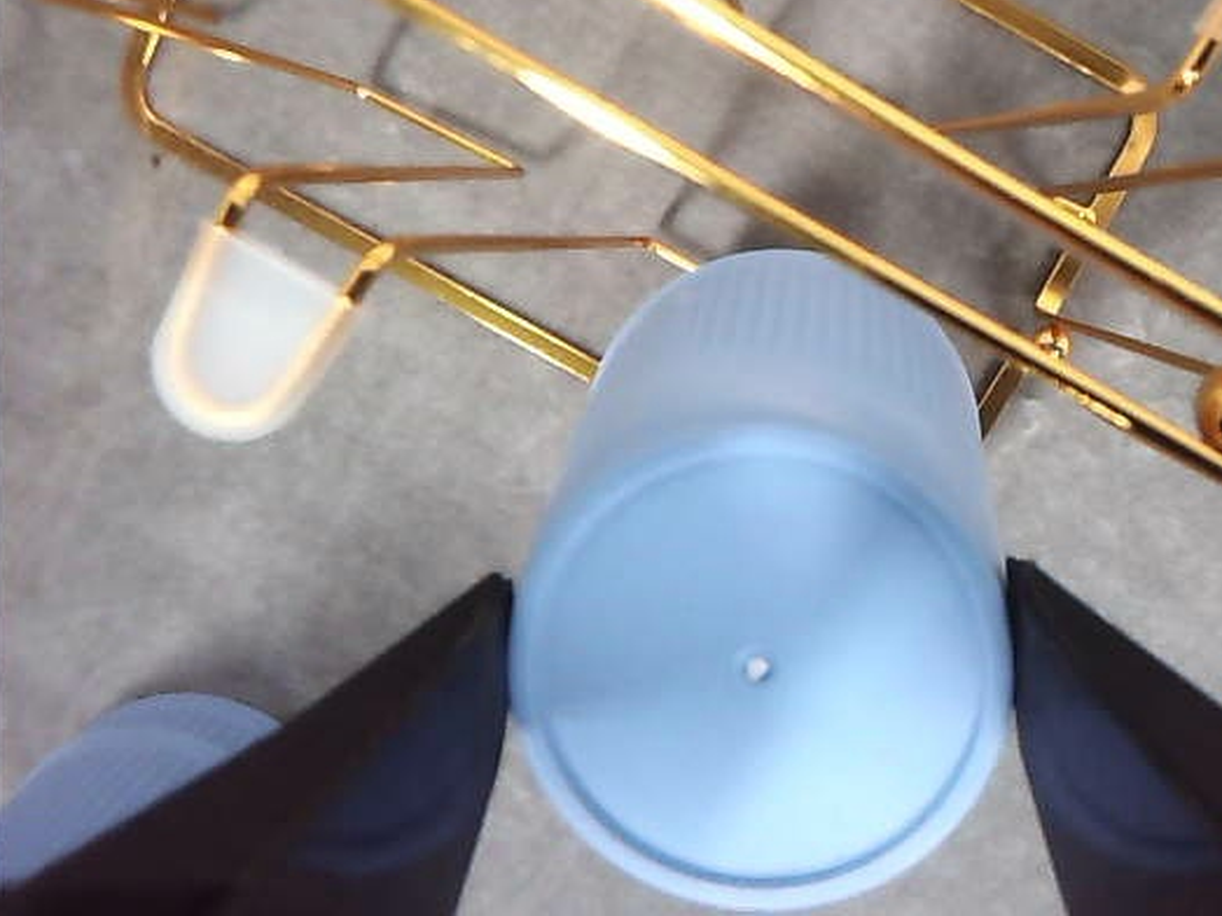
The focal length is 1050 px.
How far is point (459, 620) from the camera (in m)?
0.108
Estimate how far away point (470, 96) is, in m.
0.261
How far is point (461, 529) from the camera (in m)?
0.277
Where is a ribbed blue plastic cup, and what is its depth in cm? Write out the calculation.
Pixel: (765, 653)
Edge pixels: (516, 613), (995, 551)
Size in the image = √((995 − 516)² + (613 − 551)²) = 483 px
Actual size ≈ 5.4 cm
Depth = focal length × actual size / size in the image = 1050 × 5.4 / 483 = 11.7 cm
